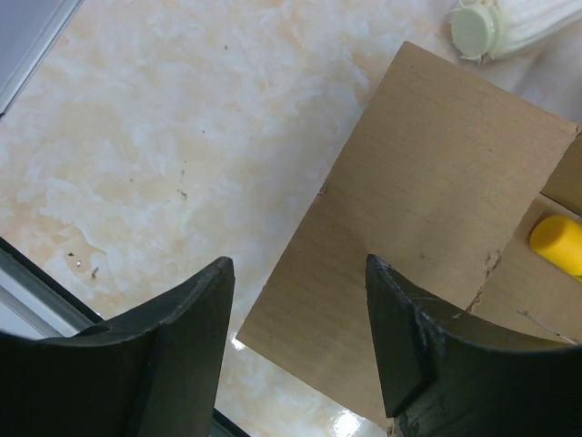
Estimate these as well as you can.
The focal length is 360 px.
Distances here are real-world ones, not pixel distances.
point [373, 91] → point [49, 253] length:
10.7 inches
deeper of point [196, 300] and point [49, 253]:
point [49, 253]
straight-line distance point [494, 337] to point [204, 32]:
10.5 inches
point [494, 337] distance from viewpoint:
2.6 inches
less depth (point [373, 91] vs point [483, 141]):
point [483, 141]
